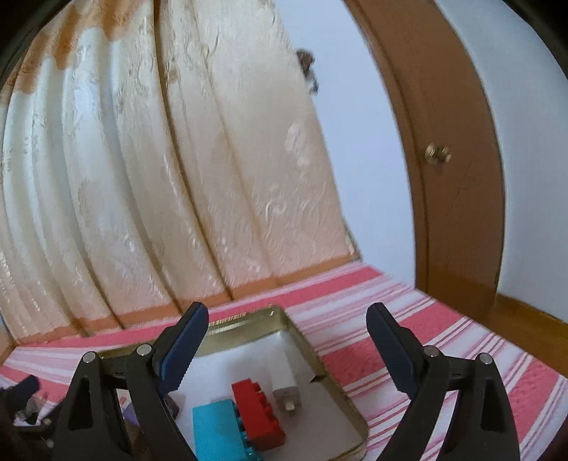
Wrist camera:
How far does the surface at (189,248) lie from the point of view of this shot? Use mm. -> 348
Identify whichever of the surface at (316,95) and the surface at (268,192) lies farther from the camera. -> surface at (316,95)
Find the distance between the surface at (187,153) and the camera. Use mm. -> 305
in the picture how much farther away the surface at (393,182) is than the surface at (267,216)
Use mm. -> 135
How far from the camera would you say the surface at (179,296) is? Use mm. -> 374
